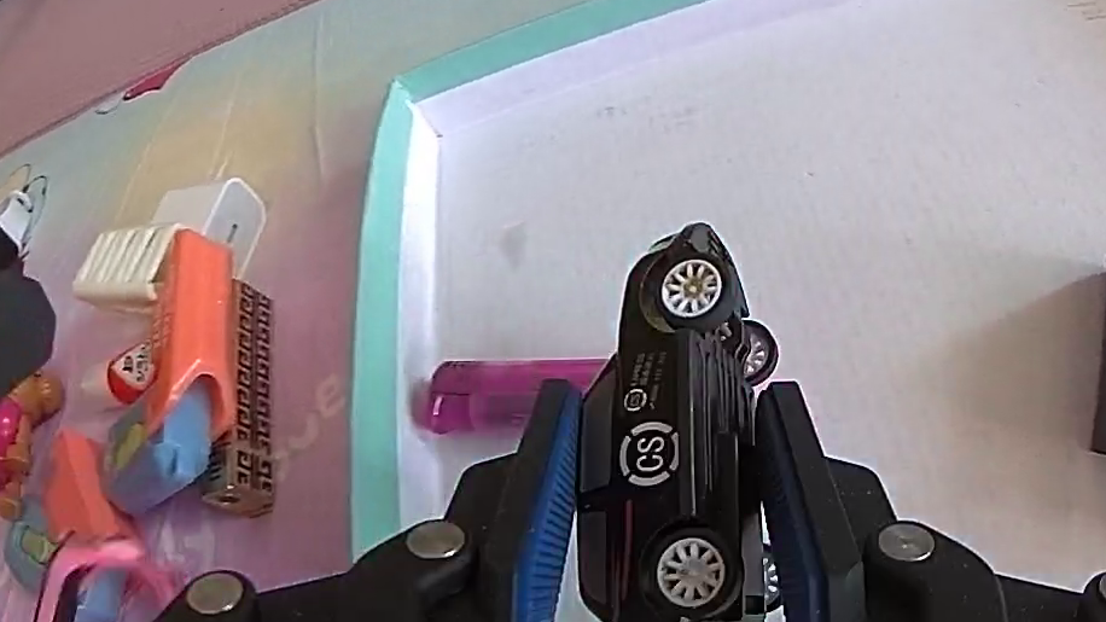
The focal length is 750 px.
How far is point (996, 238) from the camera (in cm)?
17.8
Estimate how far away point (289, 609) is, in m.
0.069
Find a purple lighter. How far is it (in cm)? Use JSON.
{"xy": [469, 397], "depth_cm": 18.0}
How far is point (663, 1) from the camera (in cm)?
23.7
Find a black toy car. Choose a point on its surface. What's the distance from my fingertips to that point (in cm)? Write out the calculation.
Where the fingertips would meet: pixel (667, 412), depth ≈ 12.9 cm
Black toy car: pixel (670, 506), depth ≈ 9.6 cm
Forward = object depth − fingertip depth = 9.6 − 12.9 = -3.3 cm
Right of the fingertips ≈ 0.0 cm
Down from the fingertips ≈ 0.4 cm
Straight-line distance = √(forward² + right² + down²) = √((-3.3)² + 0.0² + 0.4²) = 3.3 cm
